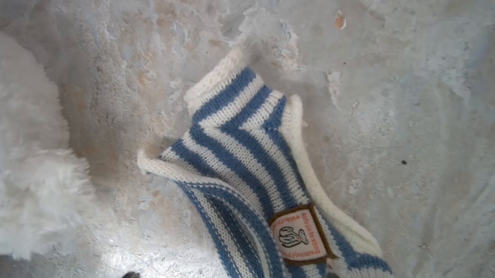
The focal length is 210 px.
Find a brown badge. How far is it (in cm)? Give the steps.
Pixel: (297, 230)
Edge pixels: (278, 247), (321, 228)
Size in the image = sqrt((321 - 278)^2 + (247 - 228)^2) = 47 px
Physical size ≈ 2.8 cm
Depth = focal length * physical size / size in the image = 210 * 2.8 / 47 = 12.5 cm
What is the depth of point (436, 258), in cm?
13.6
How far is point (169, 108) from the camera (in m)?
0.15
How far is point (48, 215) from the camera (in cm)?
10.9
